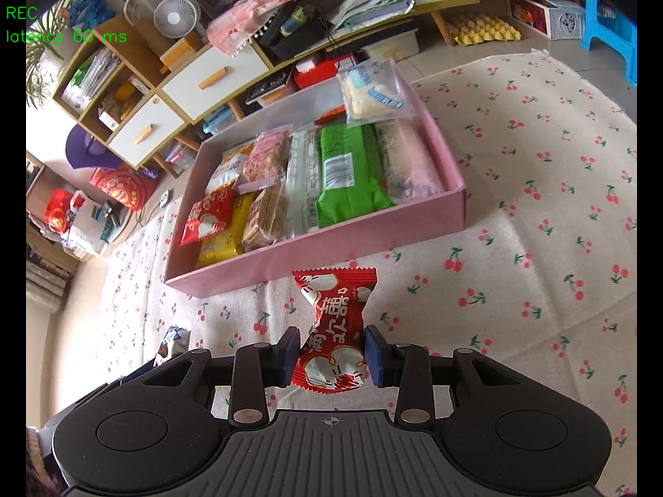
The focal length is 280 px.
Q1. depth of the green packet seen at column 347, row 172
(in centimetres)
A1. 18.5cm.

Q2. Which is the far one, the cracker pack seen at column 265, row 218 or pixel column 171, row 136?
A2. Pixel column 171, row 136.

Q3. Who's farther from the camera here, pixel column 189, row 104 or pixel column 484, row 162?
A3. Pixel column 189, row 104.

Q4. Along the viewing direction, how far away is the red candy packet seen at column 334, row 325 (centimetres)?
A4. 13.1cm.

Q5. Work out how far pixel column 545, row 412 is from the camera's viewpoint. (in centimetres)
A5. 4.8cm.

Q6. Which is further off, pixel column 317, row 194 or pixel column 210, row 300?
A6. Pixel column 210, row 300.

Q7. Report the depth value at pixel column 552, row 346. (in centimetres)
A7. 12.7cm.

